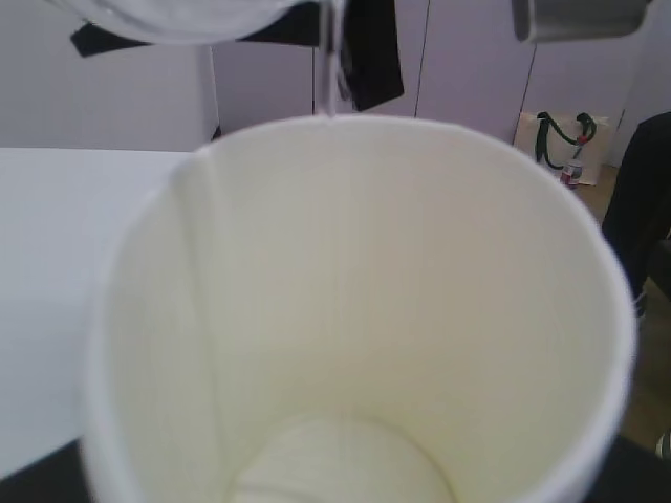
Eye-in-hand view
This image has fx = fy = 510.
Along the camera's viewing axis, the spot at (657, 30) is 74.4 inches out.
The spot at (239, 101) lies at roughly 78.5 inches from the camera.
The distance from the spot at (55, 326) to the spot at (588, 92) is 84.1 inches.
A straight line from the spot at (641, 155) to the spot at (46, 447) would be 47.8 inches long.
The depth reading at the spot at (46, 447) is 9.0 inches.
